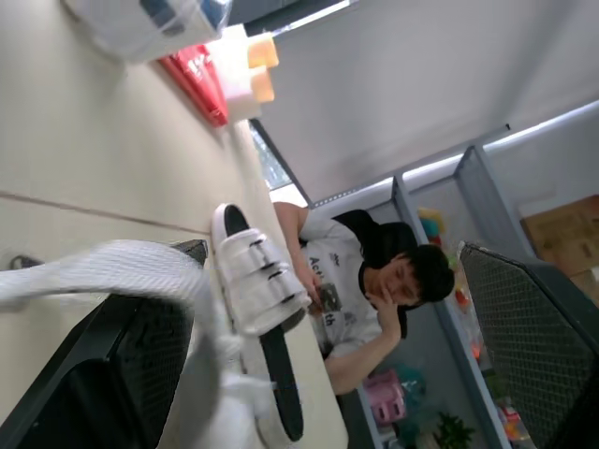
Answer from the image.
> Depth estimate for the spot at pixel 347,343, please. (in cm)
Somewhere near 106.2 centimetres.
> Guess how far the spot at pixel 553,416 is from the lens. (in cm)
Roughly 6.5 centimetres from the viewpoint.
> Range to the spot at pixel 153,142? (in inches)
It's 13.4 inches away.
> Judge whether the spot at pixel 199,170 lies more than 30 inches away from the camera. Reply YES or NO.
NO
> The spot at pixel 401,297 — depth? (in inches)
It's about 42.2 inches away.
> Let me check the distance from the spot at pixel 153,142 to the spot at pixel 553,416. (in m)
It comes to 0.349 metres.
